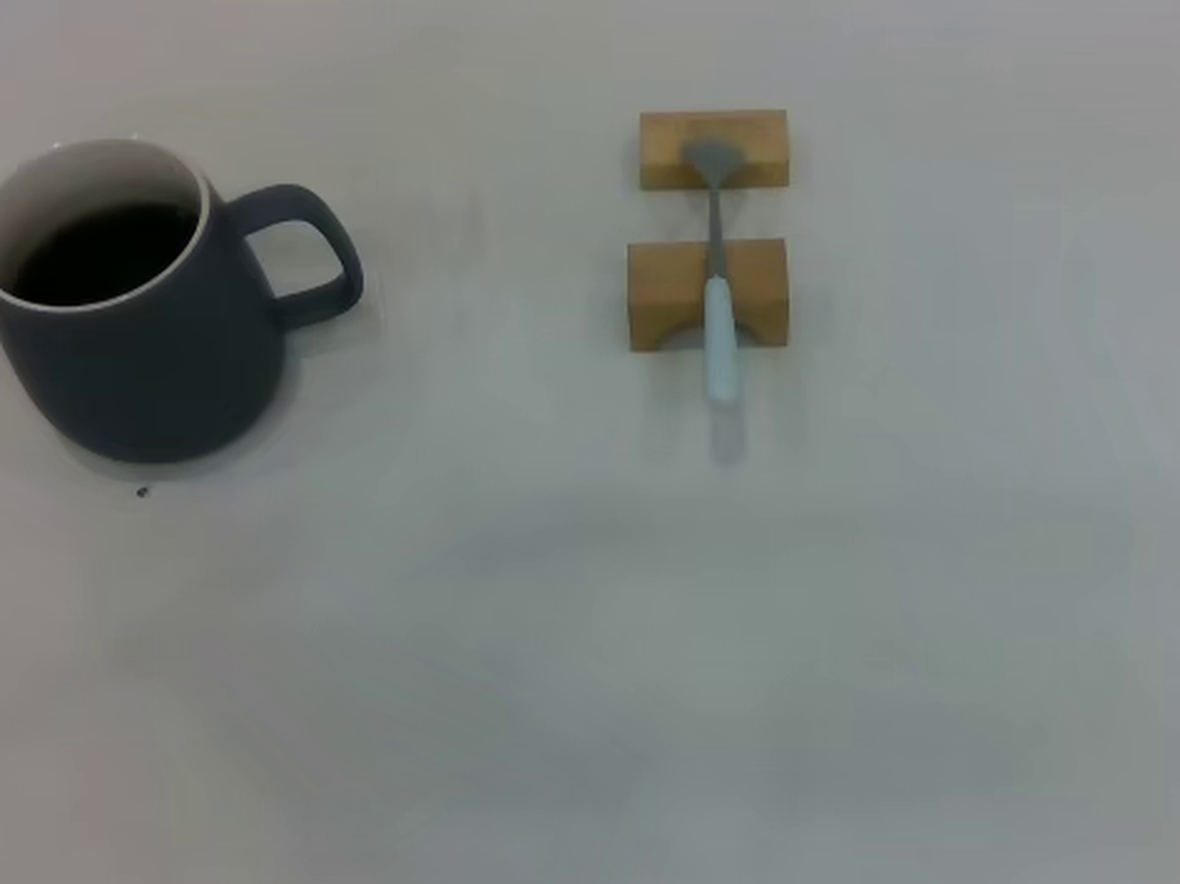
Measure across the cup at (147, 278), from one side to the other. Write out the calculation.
Real span ~ 10.1 cm
Edge pixels: (39, 407), (217, 196)
Apparent span = sqrt((217 - 39)**2 + (407 - 196)**2) = 276 px
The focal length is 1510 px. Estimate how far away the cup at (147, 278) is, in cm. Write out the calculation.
Distance = focal length * real span / apparent span = 1510 * 10.1 / 276 = 55.3 cm
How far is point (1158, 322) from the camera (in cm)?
59.3
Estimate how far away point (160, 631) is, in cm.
53.1
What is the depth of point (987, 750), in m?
0.505
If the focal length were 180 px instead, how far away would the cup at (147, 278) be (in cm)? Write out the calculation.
Distance = focal length * real span / apparent span = 180 * 10.1 / 276 = 6.6 cm
